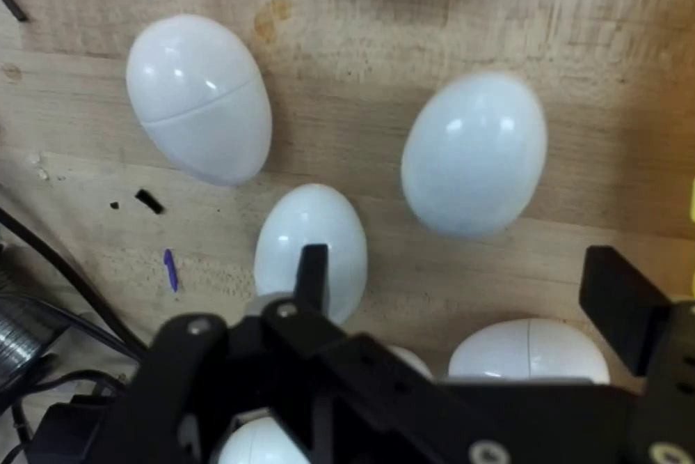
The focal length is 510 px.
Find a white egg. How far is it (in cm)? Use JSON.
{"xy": [475, 149], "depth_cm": 14.5}
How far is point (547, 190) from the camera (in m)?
0.197
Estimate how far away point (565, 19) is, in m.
0.170
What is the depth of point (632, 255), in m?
0.202
